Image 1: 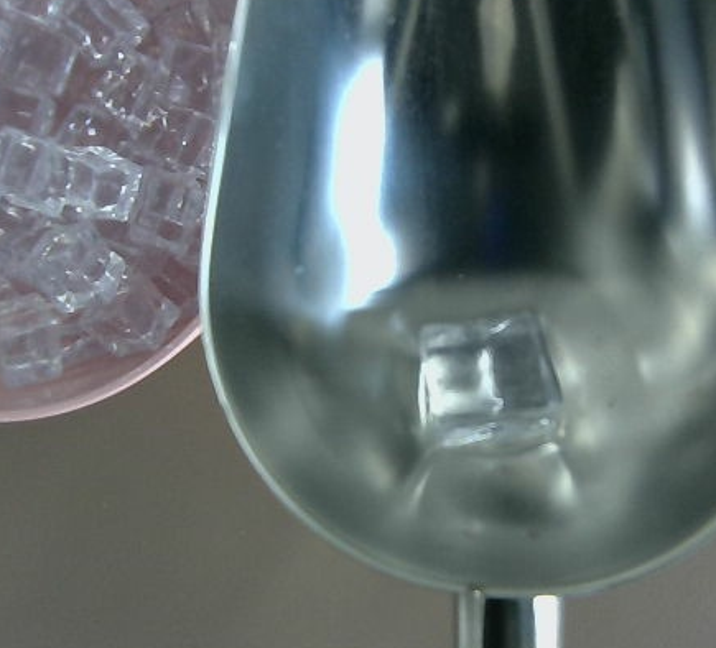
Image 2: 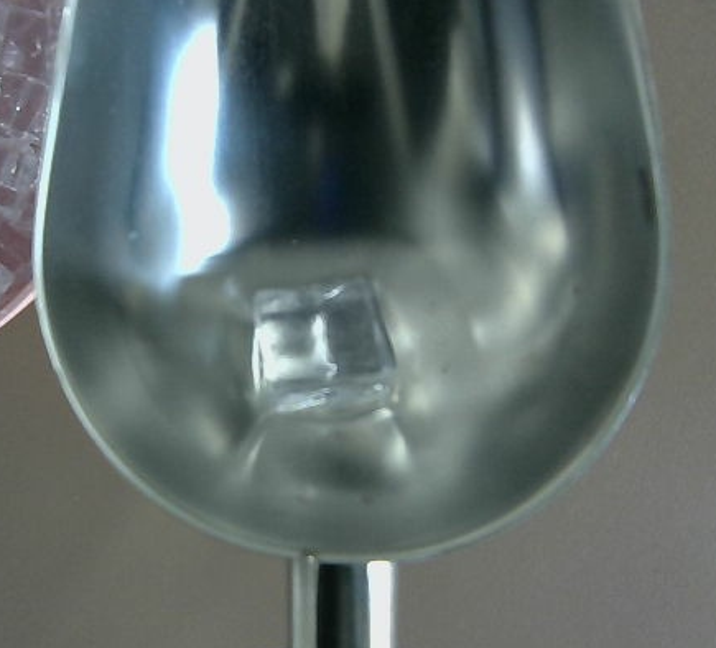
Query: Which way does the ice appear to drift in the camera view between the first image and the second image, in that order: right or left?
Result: left
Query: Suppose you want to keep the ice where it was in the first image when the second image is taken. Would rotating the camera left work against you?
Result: no
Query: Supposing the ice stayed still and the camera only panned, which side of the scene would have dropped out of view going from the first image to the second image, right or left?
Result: left
